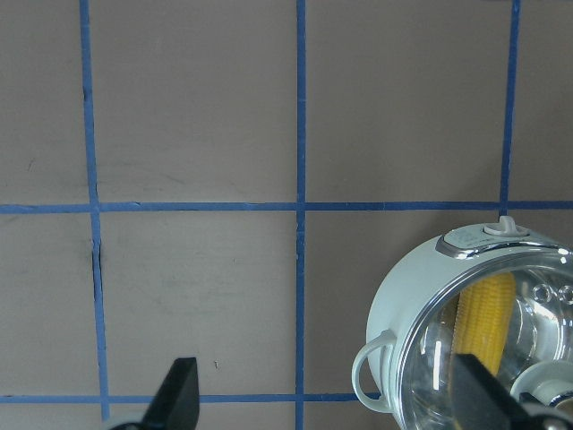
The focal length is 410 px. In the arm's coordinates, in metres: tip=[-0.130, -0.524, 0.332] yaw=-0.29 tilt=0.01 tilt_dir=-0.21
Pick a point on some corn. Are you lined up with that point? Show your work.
Corn: at (486, 302)
Going straight down, the gripper lands at: (296, 235)
Gap right in the image ≈ 0.184 m
Gap up in the image ≈ -0.054 m
Image right, in the arm's axes = (cos(yaw), sin(yaw)) = (cos(-0.29), sin(-0.29)) = (0.958, -0.286)
Image up, in the arm's axes = (-sin(yaw), cos(yaw)) = (0.286, 0.958)
Move = gap right × image right + gap up × image up = 0.184 × (0.958, -0.286) + (-0.054) × (0.286, 0.958) = (0.161, -0.104) m
Target = tip + move = (-0.130, -0.524) + (0.161, -0.104) = (0.031, -0.628) m
Length of the move = √(0.161² + (-0.104)²) = 0.192 m
Lined up (within 0.02 m)? 0.192 ≥ 0.02, so no
